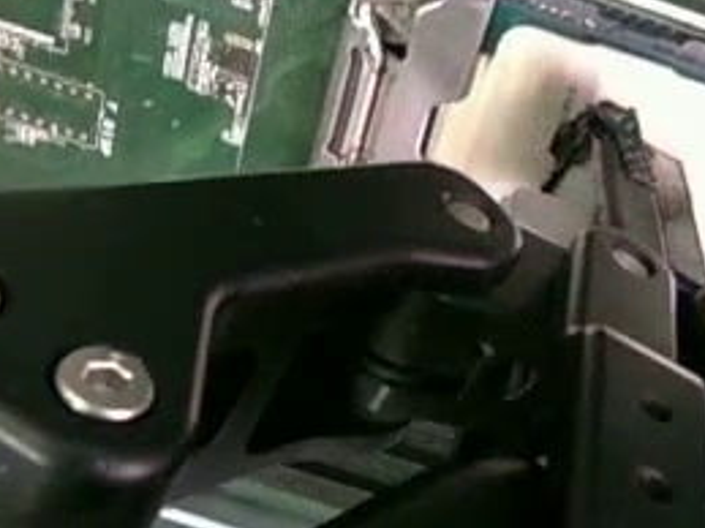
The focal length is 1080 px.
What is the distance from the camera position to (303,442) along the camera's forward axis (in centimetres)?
10.9

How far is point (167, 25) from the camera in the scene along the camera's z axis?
0.177m

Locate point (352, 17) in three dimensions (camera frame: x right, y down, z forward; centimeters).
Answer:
(0.0, -3.7, 16.3)

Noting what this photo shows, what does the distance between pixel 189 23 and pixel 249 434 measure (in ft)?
0.297

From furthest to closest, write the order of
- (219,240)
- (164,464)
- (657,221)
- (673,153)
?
(673,153), (657,221), (219,240), (164,464)

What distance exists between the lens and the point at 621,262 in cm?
12.0

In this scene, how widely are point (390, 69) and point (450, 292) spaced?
64 millimetres

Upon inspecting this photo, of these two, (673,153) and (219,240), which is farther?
(673,153)

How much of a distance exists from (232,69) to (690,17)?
0.072m

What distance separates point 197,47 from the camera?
0.177 meters

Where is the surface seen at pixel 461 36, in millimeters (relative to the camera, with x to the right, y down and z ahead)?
(16, -33, 158)

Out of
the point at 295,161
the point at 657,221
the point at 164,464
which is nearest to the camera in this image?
the point at 164,464

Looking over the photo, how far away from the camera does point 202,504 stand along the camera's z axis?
22.2 centimetres

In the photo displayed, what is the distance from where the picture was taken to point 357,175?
11.3cm

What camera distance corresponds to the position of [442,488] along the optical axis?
8.6 cm

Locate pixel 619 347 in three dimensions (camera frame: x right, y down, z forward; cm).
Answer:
(2.5, 0.8, 9.8)

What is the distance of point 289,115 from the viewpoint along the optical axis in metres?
0.179

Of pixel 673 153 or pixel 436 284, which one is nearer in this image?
pixel 436 284

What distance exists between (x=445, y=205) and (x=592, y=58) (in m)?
0.052

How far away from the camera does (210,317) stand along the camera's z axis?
0.088 metres

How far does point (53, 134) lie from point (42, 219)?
10.6 centimetres

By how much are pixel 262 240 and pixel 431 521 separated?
0.030 meters
